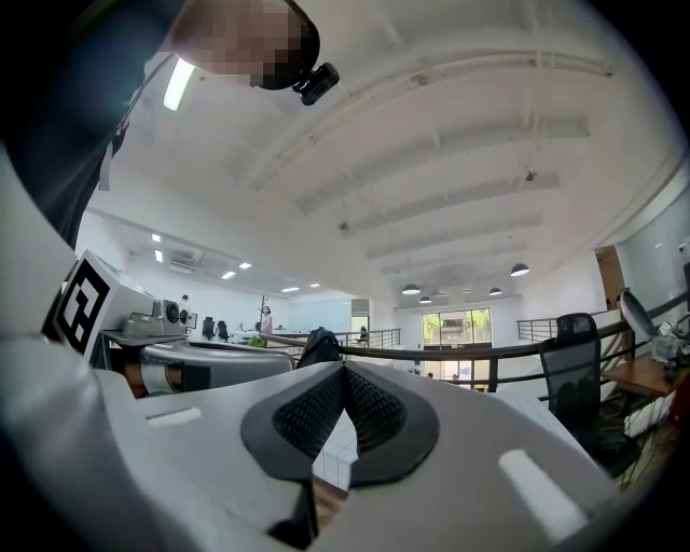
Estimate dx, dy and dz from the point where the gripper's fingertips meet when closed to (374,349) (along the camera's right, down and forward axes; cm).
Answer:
(26.2, 54.6, 122.2)

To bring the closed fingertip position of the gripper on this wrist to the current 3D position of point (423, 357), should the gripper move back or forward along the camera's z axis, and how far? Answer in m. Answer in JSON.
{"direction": "forward", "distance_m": 0.983}

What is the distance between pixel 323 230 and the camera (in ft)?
12.581

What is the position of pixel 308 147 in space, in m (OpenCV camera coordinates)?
(-0.471, -1.739, 1.755)

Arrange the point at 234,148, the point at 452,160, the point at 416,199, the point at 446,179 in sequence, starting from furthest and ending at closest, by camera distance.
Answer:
1. the point at 416,199
2. the point at 446,179
3. the point at 452,160
4. the point at 234,148

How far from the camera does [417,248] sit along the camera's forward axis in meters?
4.178

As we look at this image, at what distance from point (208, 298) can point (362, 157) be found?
657.5 cm

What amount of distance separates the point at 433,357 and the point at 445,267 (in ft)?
15.762

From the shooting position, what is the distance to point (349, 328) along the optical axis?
592.1cm

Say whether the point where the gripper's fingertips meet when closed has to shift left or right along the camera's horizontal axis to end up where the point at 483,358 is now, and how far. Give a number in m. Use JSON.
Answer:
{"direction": "right", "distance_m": 0.948}

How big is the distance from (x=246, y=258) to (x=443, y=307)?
673.4cm

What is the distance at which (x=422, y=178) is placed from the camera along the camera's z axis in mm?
2431

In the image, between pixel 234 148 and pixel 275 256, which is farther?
pixel 275 256

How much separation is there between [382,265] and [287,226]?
11.050ft

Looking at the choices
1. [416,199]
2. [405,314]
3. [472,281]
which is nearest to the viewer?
[416,199]

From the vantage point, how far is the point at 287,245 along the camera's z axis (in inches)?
120.17

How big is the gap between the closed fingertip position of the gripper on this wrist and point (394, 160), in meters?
2.846

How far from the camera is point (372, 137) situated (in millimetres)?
1761

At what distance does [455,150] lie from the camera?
1.704m

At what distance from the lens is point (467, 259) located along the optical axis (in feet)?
13.881

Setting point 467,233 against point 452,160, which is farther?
point 467,233

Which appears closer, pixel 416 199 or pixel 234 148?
pixel 234 148

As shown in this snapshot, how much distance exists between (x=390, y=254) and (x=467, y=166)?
295.7cm

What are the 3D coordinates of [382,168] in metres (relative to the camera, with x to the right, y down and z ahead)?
(0.589, -1.770, 2.257)

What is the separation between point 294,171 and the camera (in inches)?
89.14

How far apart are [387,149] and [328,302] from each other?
17.682ft

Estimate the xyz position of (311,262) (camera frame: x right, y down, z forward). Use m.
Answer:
(-0.747, -0.389, 3.522)
